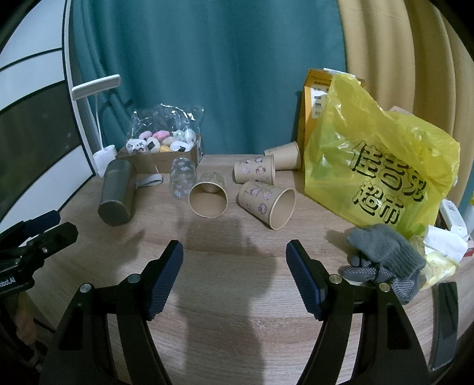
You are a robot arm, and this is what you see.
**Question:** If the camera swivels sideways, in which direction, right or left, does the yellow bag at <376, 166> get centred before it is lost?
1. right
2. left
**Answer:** 1.

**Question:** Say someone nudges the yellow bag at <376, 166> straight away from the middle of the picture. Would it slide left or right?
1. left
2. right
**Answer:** 2.

